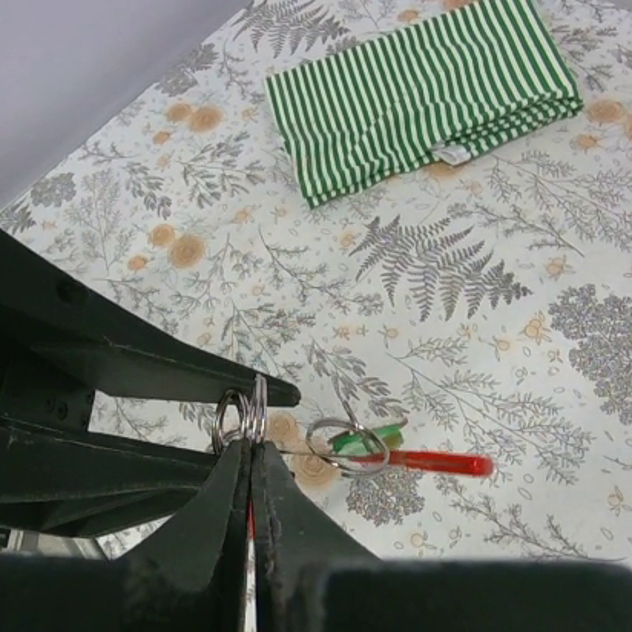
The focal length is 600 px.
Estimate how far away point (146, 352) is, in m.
0.173
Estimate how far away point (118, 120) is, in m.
0.725
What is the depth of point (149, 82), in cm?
75.8
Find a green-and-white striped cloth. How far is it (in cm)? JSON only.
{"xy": [457, 83], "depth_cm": 57.3}
